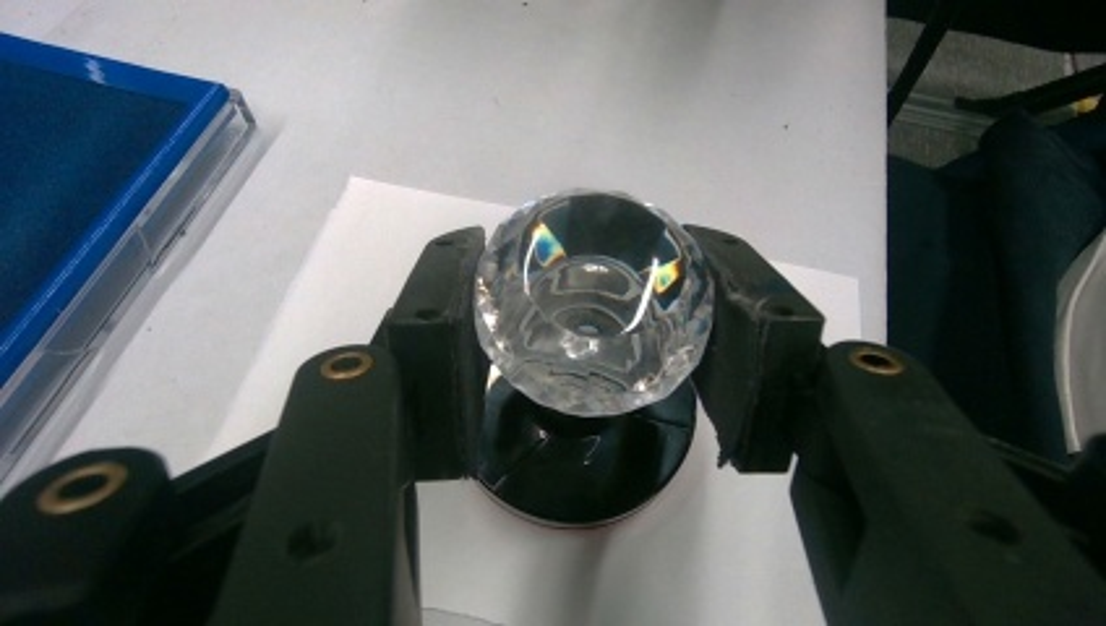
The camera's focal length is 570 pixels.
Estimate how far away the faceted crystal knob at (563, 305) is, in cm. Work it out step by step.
Physical size: about 3.4 cm
Opposite edges: (476, 305), (710, 305)
Apparent size = 710 - 476 = 234 px
Distance from the camera = focal length * physical size / apparent size = 570 * 3.4 / 234 = 8.3 cm
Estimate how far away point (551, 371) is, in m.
0.08
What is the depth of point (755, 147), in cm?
17.8
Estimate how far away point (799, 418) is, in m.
0.08
